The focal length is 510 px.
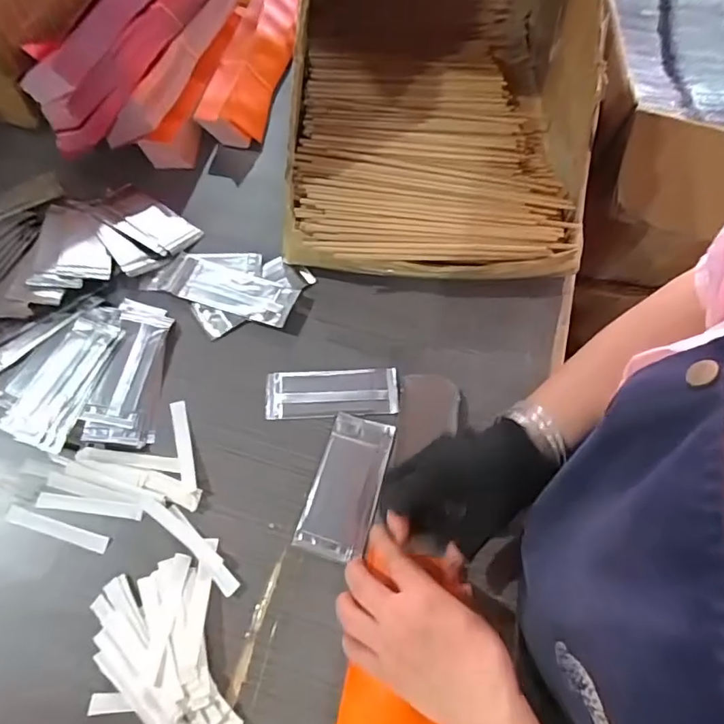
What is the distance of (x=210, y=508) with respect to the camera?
0.435 m

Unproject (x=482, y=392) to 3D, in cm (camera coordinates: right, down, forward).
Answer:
(11.8, 2.9, 49.4)

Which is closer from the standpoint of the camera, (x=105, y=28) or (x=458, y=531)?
(x=458, y=531)

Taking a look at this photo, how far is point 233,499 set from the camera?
441 mm

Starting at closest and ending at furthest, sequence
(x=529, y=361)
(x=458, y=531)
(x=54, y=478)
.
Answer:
(x=458, y=531) → (x=54, y=478) → (x=529, y=361)

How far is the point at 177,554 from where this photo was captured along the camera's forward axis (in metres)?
0.417

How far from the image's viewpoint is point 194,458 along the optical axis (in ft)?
1.487

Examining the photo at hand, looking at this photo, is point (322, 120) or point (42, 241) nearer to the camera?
point (42, 241)

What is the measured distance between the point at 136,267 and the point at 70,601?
1.044 ft

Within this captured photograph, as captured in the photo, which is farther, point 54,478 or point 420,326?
point 420,326

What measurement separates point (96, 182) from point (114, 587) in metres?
0.439

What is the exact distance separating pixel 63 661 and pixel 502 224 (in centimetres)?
53.3

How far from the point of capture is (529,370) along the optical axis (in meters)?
0.499

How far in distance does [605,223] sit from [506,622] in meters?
0.621

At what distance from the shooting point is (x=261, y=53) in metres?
0.656

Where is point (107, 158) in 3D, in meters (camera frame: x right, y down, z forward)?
(-0.295, -0.235, 0.587)

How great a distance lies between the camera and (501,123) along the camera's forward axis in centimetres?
59.8

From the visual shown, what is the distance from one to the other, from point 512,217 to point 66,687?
0.556 metres

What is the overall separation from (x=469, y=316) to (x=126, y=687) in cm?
43.4

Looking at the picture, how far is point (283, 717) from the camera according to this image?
37.7 centimetres

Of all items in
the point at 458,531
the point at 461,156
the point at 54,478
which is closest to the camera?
the point at 458,531

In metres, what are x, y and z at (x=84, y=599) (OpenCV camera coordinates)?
(-0.221, 0.189, 0.404)

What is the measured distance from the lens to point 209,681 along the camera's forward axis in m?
0.372
